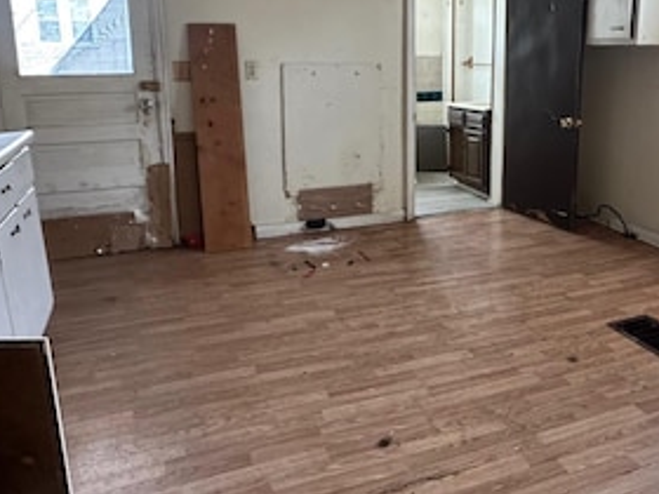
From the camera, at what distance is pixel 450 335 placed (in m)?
2.84

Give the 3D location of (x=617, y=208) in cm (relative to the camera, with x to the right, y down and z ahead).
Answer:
(213, -29, 414)

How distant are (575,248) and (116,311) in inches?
108

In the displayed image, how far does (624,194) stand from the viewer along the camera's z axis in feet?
13.3

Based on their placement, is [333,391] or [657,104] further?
[657,104]

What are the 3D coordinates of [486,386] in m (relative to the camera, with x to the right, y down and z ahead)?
(0.64, 0.54, 2.41)

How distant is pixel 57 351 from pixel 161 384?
0.62 meters

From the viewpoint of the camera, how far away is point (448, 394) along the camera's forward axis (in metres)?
2.39

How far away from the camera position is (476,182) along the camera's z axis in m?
5.40

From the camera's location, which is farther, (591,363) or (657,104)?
(657,104)

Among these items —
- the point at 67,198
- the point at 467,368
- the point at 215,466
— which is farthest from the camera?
the point at 67,198

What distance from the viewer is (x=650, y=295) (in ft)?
10.1

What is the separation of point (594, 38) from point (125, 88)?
305cm

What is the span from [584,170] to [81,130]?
3.54 metres

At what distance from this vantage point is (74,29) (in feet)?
12.6

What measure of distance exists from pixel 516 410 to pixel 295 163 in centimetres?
264

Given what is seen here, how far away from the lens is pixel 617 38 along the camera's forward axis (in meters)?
3.45

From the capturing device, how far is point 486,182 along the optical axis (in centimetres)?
515

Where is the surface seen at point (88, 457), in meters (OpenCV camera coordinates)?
(-0.74, 0.66, 2.26)

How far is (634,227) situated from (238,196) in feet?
9.02

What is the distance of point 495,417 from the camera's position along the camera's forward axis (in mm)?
2218

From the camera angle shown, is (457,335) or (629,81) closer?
(457,335)

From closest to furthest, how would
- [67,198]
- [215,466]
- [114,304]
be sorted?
1. [215,466]
2. [114,304]
3. [67,198]
